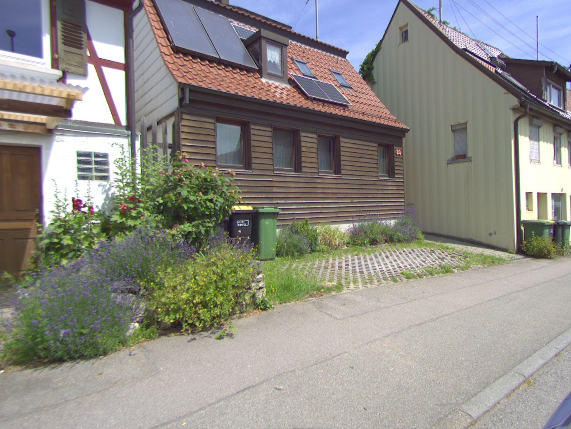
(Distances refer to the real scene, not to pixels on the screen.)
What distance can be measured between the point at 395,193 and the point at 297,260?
5159 mm

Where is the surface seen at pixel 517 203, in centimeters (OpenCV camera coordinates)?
(701, -32, 1039)

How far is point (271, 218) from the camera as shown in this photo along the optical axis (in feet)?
24.1

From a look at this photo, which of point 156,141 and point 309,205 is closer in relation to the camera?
point 156,141

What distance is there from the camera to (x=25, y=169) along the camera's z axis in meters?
5.75

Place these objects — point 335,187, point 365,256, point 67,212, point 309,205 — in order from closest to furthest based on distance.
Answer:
point 67,212 < point 365,256 < point 309,205 < point 335,187

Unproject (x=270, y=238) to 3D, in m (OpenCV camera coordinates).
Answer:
(-0.30, 0.49, 7.38)

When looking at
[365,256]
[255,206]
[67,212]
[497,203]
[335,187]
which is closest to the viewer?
[67,212]

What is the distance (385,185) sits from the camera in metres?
10.9

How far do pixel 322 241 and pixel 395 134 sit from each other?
483 cm

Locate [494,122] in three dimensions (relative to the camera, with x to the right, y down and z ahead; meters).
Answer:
(6.52, -2.76, 10.71)

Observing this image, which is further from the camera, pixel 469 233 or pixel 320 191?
pixel 469 233

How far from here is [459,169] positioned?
11714 millimetres

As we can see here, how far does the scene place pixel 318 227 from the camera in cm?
903

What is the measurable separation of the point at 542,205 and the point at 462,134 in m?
3.93

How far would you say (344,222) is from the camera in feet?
32.2

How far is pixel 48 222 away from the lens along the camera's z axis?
554 cm

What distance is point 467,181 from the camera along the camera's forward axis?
11.5m

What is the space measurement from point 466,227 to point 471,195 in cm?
104

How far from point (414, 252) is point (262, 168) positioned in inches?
179

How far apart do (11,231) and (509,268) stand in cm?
960

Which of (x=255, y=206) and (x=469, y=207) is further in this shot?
(x=469, y=207)

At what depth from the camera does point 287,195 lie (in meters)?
8.49
